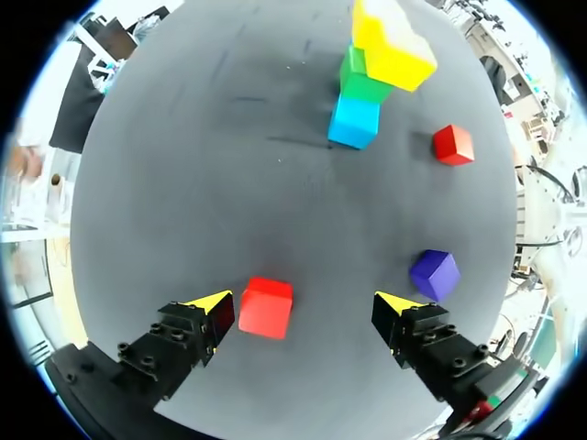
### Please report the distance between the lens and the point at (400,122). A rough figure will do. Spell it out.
Fifteen centimetres

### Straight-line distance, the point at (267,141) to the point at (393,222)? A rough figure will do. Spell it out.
Twelve centimetres

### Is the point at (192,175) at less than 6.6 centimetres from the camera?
Nope

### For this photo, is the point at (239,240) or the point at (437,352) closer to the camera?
The point at (437,352)

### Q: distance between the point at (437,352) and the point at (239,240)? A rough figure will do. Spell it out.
Fourteen centimetres

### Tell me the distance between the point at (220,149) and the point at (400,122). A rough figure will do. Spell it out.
Sixteen centimetres

